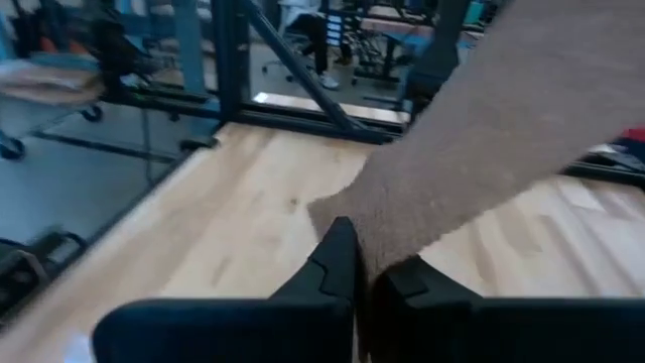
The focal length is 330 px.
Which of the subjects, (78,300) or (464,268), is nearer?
(78,300)

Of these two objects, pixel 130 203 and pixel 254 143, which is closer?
pixel 130 203

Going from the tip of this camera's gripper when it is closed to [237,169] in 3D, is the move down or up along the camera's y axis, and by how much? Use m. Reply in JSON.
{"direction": "up", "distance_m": 0.033}

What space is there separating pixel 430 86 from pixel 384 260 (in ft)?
1.641

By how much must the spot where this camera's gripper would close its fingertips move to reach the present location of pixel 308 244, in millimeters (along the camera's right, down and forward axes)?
(-25, 55, 263)

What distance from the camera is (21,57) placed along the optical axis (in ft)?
7.652

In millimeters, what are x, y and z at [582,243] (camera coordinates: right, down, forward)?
(331, 81, 411)

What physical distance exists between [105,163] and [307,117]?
5.532 feet

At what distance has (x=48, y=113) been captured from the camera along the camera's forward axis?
2.285 metres

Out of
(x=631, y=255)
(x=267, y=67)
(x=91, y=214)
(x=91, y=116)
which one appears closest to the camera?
(x=631, y=255)

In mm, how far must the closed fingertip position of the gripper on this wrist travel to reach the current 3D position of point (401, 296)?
49

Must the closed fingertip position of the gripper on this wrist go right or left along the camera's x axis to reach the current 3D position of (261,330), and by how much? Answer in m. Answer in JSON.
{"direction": "left", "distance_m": 0.017}

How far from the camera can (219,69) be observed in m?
0.583

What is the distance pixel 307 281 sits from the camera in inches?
2.52

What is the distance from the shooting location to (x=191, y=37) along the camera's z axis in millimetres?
1264

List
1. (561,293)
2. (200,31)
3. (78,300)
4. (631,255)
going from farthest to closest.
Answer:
1. (200,31)
2. (631,255)
3. (561,293)
4. (78,300)

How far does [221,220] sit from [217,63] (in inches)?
12.71

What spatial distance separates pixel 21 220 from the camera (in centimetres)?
142.2

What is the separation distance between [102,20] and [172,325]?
717 millimetres

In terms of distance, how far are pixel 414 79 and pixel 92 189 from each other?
68.09 inches

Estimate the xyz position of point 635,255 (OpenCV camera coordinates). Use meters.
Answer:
(0.388, 0.094, 0.400)

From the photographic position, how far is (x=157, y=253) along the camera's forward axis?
34.2cm

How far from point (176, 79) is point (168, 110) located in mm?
1248

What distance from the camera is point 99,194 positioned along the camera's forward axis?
5.288 ft

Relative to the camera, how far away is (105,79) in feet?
2.088

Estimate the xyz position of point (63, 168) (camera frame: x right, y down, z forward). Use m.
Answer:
(-1.405, -0.058, 1.763)

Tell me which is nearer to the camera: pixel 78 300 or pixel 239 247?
pixel 78 300
